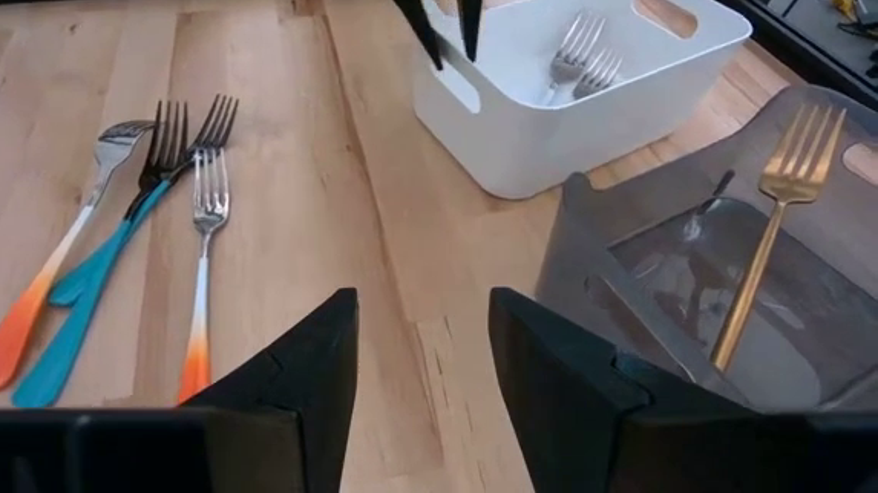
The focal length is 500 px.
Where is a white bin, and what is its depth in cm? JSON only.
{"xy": [518, 141], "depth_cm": 27.9}
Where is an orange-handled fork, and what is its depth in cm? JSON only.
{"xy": [0, 355], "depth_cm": 24.3}
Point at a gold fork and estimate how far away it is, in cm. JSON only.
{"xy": [794, 176], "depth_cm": 25.7}
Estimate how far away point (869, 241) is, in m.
0.277
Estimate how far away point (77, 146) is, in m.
0.345
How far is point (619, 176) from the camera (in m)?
0.337
